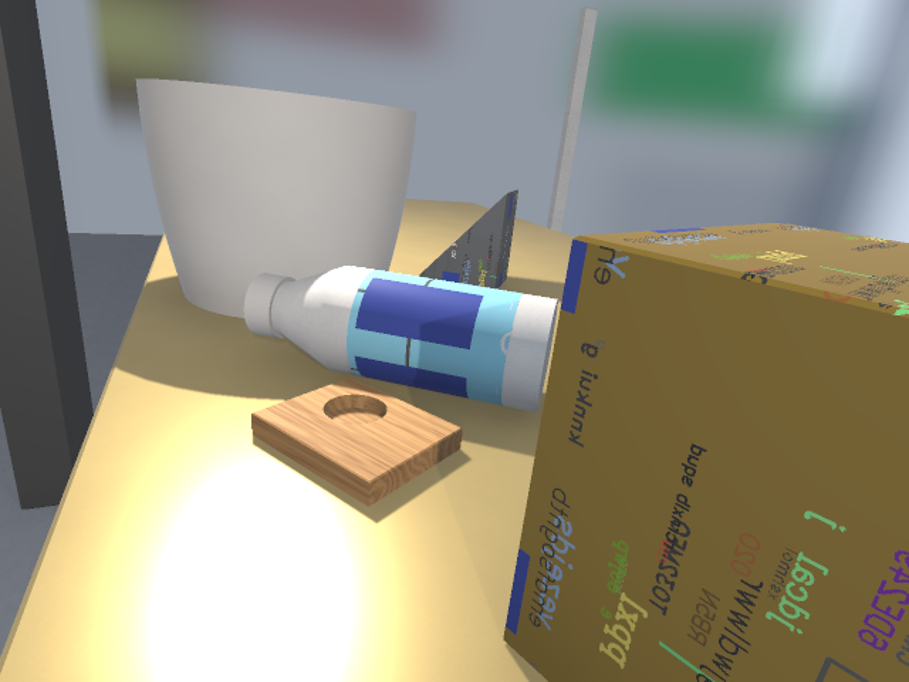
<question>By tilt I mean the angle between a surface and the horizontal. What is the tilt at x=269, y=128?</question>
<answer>About 87 deg.</answer>
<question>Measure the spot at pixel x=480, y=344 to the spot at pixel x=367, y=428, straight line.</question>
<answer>About 57 mm.</answer>
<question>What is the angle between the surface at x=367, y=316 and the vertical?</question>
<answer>About 26 deg.</answer>
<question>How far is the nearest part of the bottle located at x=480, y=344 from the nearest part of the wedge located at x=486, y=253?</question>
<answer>About 161 mm.</answer>
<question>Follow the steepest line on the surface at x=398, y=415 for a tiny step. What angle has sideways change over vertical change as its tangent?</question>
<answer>About 90 deg.</answer>
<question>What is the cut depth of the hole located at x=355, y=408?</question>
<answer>About 6 mm.</answer>
